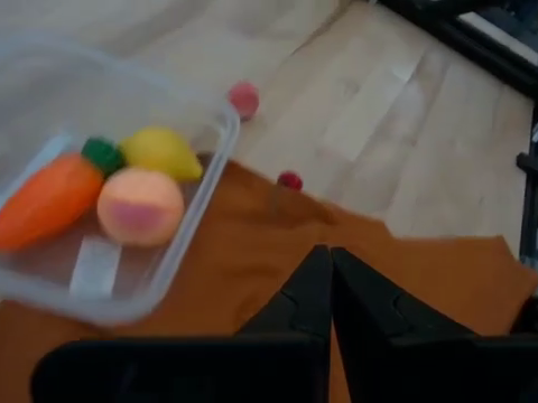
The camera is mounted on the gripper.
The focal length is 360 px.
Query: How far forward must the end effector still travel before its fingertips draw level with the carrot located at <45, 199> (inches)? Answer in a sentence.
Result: The forward offset of the carrot located at <45, 199> from the gripper's fingertips along the gripper's axis is 4.3 inches.
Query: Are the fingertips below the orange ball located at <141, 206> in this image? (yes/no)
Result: Yes.
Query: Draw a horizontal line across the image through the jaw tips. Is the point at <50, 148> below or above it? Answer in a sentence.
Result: The point at <50, 148> appears above the jaw tips in the image.
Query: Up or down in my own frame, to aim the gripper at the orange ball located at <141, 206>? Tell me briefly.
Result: Move down.
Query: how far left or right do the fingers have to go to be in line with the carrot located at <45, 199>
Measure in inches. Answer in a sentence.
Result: Centering the tool tip on the carrot located at <45, 199> calls for a sideways translation of 6.4 inches to the left.
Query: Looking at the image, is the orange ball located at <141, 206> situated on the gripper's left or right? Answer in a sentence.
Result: The orange ball located at <141, 206> lies to the gripper's left.
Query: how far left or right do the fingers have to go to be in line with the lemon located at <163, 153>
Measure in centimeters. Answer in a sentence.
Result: The side-to-side move that centers the gripper on the lemon located at <163, 153> is 10.6 centimeters to the left.
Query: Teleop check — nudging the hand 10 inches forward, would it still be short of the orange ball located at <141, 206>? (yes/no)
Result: No
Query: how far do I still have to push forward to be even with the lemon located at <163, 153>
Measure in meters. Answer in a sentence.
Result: The lemon located at <163, 153> lies ahead of the gripper tips, along the gripper axis, by 0.159 meters.
